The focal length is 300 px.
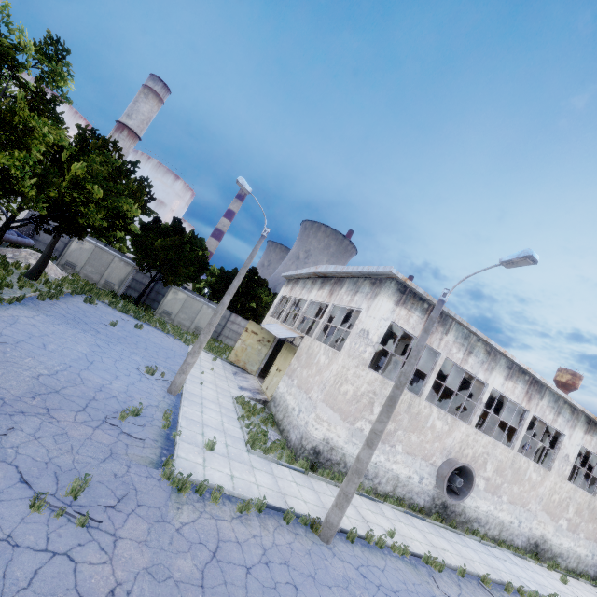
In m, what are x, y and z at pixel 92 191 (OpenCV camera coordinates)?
(-9.95, -5.17, 14.44)

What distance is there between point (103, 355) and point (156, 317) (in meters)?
15.9

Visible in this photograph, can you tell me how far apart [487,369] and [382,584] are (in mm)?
12572

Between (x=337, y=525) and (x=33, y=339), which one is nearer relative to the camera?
(x=337, y=525)

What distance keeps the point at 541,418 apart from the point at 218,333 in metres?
29.5

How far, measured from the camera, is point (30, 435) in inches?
279

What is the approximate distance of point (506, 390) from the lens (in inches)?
697

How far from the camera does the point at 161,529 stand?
653cm

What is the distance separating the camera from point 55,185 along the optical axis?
12.2 meters

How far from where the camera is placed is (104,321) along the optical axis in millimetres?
18844

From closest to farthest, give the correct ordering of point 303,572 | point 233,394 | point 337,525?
point 303,572
point 337,525
point 233,394

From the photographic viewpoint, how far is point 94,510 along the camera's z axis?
6.07 meters

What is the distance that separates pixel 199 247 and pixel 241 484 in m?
29.4

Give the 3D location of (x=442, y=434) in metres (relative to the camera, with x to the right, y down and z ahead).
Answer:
(7.88, 7.42, 16.31)

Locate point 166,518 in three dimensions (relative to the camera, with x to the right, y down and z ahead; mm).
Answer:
(-3043, 5065, 6883)

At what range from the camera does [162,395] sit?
12969 millimetres

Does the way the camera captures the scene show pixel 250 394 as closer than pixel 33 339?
No

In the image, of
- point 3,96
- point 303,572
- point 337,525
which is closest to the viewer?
point 303,572

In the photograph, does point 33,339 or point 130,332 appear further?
point 130,332

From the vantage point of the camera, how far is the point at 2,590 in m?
4.20

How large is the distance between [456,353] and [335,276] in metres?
9.04

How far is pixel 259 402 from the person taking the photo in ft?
64.5

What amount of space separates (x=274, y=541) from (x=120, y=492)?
4207 mm
